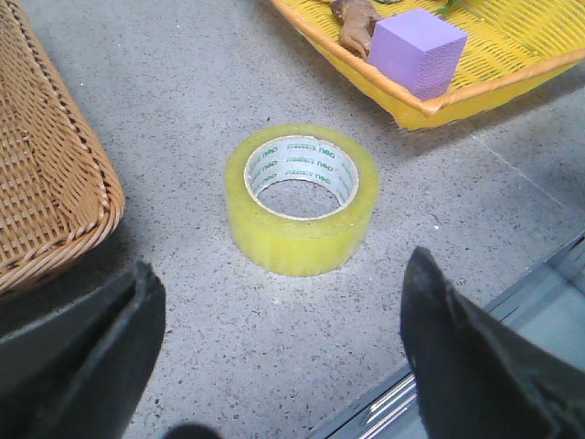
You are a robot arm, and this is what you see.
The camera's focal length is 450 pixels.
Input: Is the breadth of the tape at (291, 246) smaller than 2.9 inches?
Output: No.
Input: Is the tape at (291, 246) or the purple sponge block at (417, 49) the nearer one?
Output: The tape.
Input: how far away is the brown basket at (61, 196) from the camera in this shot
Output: About 12.8 inches.
